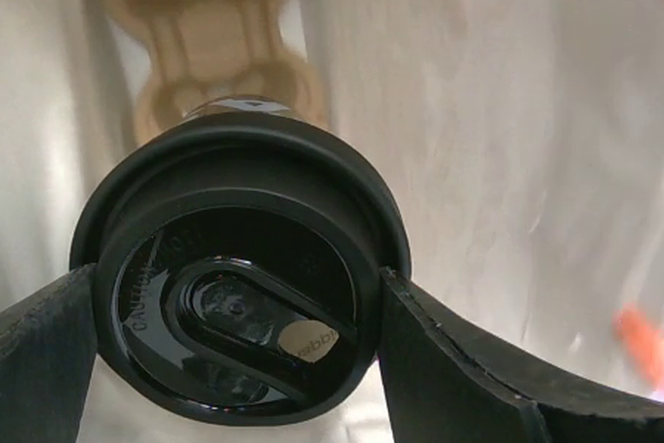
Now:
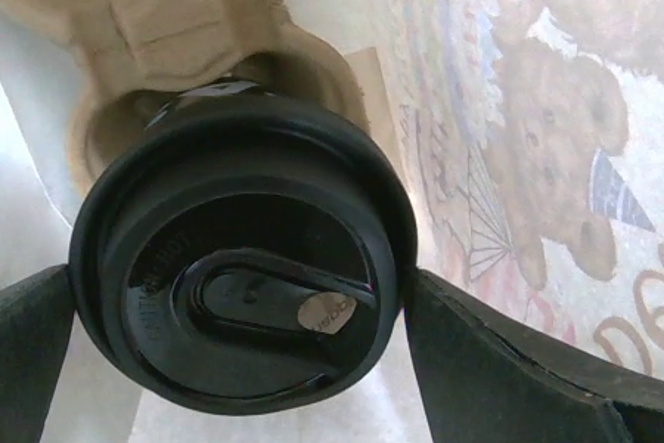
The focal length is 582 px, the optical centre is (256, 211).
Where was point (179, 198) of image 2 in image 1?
moved
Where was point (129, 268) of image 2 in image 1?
moved
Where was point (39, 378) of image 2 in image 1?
on the gripper
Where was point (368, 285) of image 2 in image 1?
moved
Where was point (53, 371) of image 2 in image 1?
on the gripper
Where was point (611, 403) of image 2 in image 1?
on the gripper
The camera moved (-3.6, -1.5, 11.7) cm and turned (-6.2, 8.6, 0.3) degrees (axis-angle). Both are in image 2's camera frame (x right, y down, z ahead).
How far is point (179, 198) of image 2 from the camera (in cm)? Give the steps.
In image 1: it moved, so can't triangulate
Depth by eye ≈ 12.6 cm
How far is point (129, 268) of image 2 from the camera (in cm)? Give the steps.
In image 1: it moved, so can't triangulate
Depth by eye ≈ 13.2 cm
